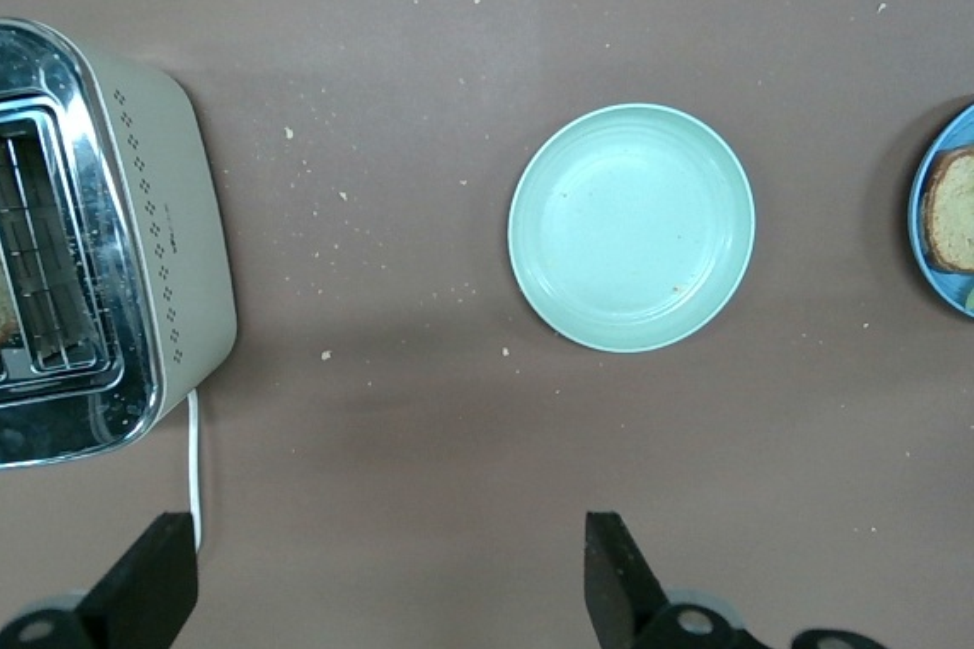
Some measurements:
1. If you cut the photo in half but wanted to keep the toaster, which half would you throw away, right or left?
Right.
2. Nudging the toaster sideways with fingers on its left side in the camera's view: away from the gripper or toward the gripper?
Toward the gripper.
